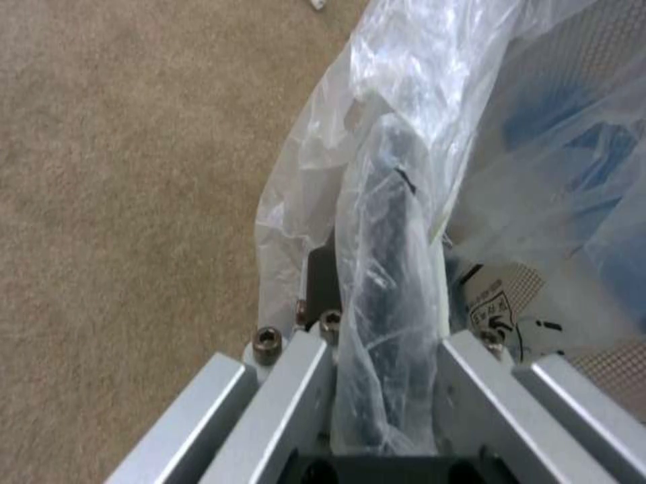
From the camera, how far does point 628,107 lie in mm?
157

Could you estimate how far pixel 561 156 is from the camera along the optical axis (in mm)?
183

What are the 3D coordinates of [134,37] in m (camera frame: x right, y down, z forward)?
(-0.266, -0.219, 0.458)

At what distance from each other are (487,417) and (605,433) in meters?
0.021

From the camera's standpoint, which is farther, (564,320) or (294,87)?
(294,87)

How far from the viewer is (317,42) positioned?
56.2 centimetres

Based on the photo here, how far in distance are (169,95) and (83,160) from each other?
0.125 metres

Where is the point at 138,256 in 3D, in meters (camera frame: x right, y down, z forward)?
(-0.211, 0.010, 0.372)

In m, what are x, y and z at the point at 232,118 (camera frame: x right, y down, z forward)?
(-0.129, -0.135, 0.466)

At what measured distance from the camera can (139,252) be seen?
374mm

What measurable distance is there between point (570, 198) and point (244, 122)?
1.296 feet

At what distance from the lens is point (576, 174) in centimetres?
18.3

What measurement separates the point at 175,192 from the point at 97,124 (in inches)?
4.58

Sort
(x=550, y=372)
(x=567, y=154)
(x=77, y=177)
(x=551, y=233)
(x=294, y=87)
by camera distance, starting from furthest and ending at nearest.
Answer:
(x=294, y=87) → (x=77, y=177) → (x=551, y=233) → (x=567, y=154) → (x=550, y=372)

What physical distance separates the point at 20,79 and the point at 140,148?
0.150 m

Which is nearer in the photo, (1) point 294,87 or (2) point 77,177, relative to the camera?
(2) point 77,177

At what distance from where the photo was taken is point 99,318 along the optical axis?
13.45 inches

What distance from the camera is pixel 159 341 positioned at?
35.2 cm

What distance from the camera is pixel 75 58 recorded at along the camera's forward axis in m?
0.422

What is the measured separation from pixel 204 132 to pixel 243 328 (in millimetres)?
210

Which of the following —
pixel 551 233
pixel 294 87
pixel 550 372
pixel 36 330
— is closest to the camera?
pixel 550 372

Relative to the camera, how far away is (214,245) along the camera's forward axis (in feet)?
1.320

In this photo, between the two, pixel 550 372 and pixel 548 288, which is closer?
pixel 550 372
